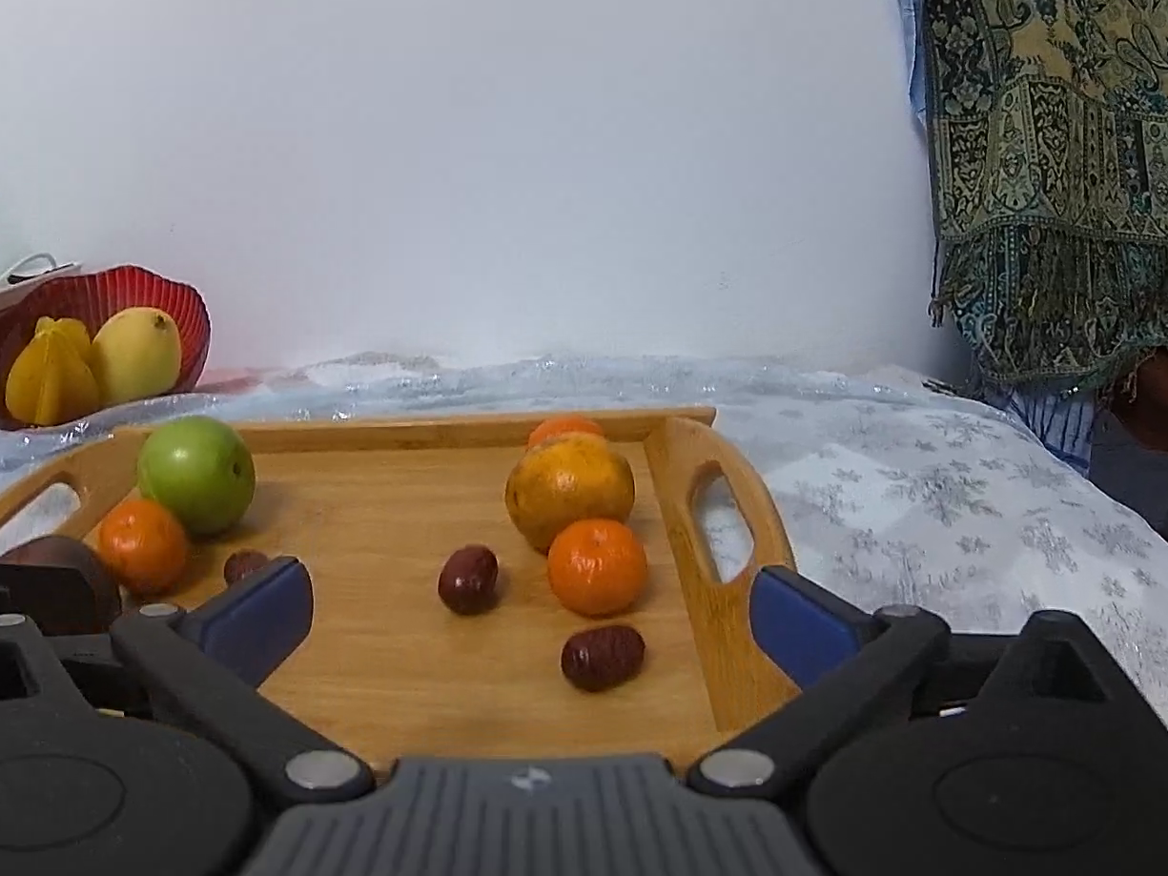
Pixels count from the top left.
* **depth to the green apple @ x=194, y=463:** 29 cm
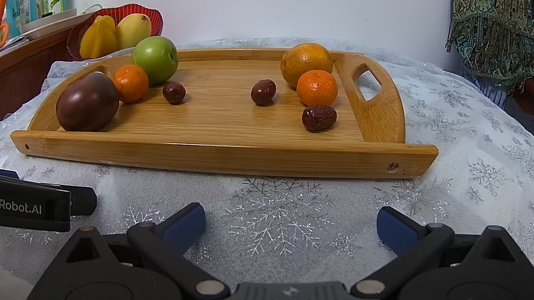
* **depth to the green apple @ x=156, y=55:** 26 cm
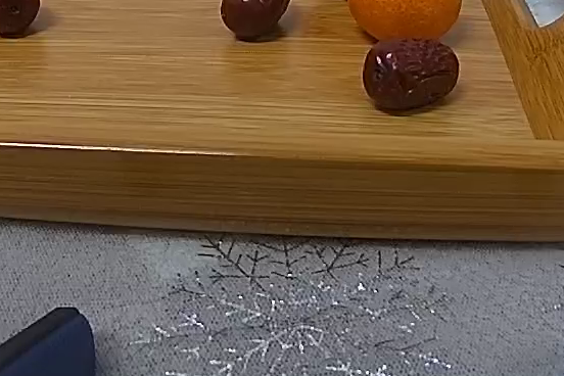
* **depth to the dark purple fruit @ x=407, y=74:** 21 cm
